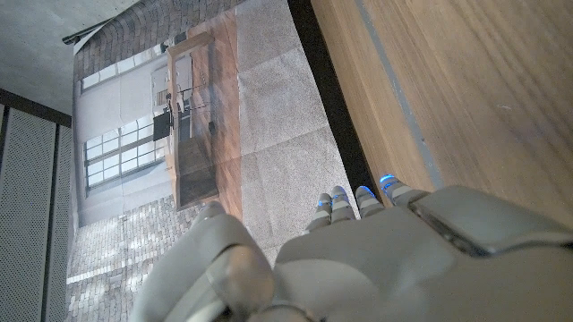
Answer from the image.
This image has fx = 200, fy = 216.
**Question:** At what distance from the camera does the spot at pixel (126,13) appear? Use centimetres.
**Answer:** 74.7cm.

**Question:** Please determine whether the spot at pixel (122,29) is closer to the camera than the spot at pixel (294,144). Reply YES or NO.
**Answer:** NO.

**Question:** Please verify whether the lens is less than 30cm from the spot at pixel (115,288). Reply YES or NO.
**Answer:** NO.

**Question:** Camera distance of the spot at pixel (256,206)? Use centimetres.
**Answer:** 47.7cm.

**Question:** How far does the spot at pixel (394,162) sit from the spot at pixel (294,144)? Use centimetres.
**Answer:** 23.8cm.

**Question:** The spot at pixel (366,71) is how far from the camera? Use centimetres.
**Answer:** 33.3cm.

